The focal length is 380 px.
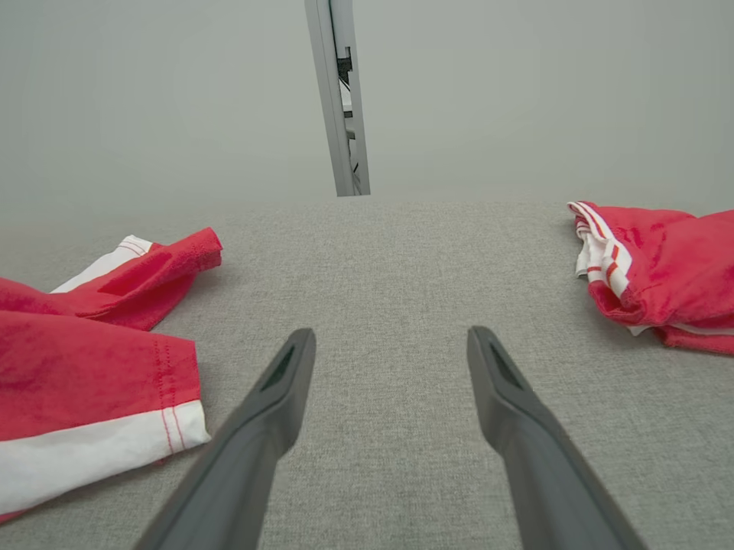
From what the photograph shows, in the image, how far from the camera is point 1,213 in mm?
827

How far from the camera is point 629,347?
0.206 metres

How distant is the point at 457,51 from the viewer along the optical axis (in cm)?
64.4

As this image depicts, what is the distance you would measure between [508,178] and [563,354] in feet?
1.988

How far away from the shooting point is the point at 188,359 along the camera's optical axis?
0.637 feet

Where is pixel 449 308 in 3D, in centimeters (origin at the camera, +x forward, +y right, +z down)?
(24.6, 5.4, 2.2)

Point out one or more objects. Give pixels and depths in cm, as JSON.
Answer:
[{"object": "garment", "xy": [35, 359], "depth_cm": 18.1}]

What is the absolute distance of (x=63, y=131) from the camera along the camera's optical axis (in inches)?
29.07

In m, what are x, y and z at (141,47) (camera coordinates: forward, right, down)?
(0.662, -0.375, -0.377)

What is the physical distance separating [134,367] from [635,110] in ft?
2.727

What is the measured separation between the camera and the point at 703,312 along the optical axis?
0.189 metres

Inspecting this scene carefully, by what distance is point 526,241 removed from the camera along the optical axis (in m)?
0.314

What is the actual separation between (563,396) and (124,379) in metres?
0.217

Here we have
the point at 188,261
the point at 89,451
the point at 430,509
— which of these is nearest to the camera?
the point at 430,509

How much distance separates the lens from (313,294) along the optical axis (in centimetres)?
27.0

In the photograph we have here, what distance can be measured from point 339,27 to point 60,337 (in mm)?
640

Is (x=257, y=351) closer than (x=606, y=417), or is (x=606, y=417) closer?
(x=606, y=417)

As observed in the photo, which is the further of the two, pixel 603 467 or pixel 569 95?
pixel 569 95
